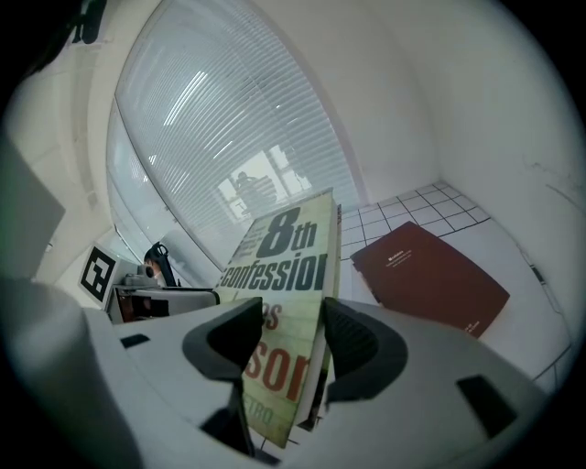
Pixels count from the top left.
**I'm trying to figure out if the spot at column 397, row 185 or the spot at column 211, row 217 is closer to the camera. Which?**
The spot at column 397, row 185.

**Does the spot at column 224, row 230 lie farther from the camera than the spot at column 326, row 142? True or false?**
True.

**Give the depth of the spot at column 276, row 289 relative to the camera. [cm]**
11.0 cm.

